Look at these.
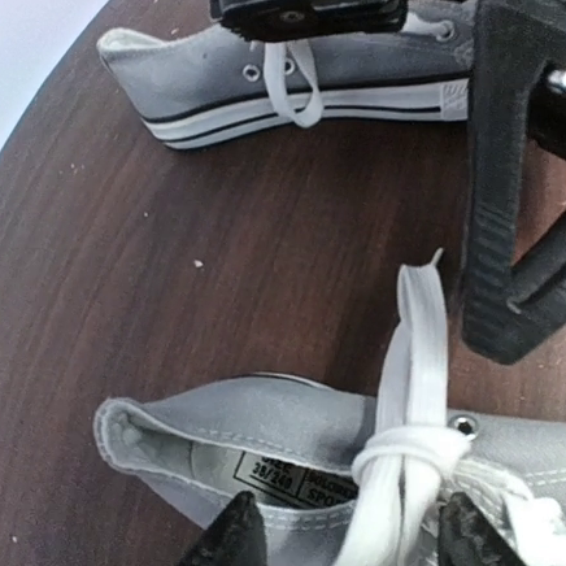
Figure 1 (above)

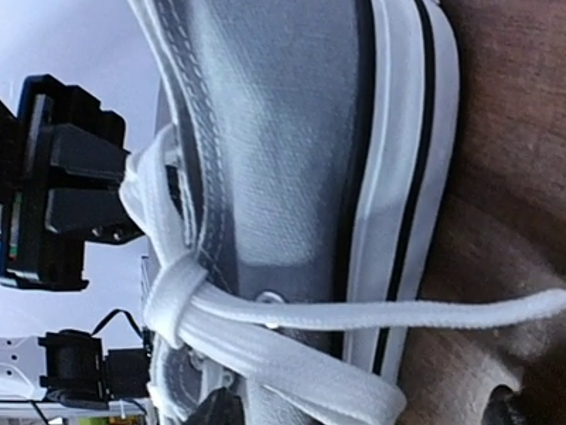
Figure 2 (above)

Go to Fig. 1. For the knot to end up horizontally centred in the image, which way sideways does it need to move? left
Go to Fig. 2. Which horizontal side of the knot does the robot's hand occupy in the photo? right
